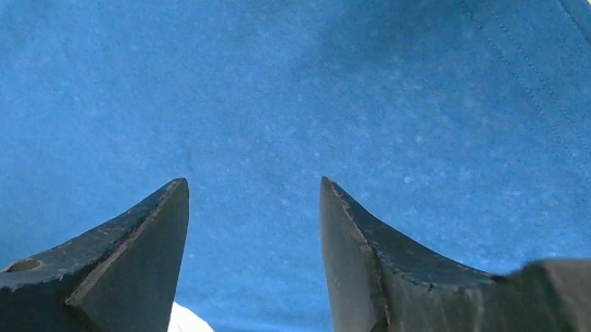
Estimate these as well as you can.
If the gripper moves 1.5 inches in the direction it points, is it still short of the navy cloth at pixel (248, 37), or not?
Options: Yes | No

Yes

